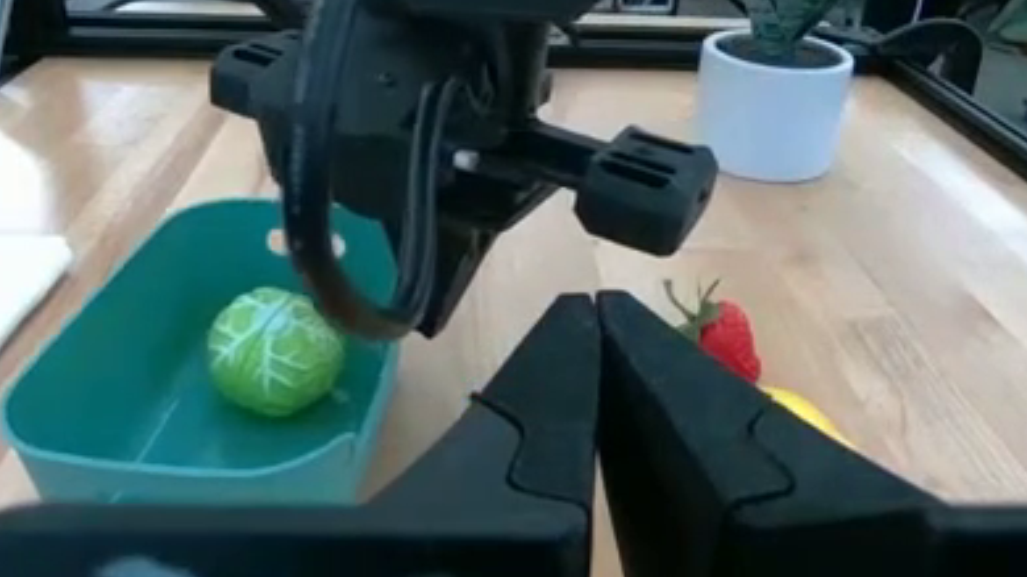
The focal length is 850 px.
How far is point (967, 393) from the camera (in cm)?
37.1
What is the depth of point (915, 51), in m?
0.76
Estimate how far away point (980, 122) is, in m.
0.63
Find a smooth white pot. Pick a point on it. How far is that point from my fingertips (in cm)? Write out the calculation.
Where the fingertips would meet: pixel (589, 326), depth ≈ 10.9 cm
Smooth white pot: pixel (770, 109), depth ≈ 53.7 cm
Forward = object depth - fingertip depth = 53.7 - 10.9 = 42.8 cm
Right of the fingertips ≈ 15.6 cm
Down from the fingertips ≈ -6.3 cm
Distance = √(forward² + right² + down²) = √(42.8² + 15.6² + (-6.3)²) = 46.0 cm
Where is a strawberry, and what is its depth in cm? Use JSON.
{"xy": [717, 322], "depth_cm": 37.1}
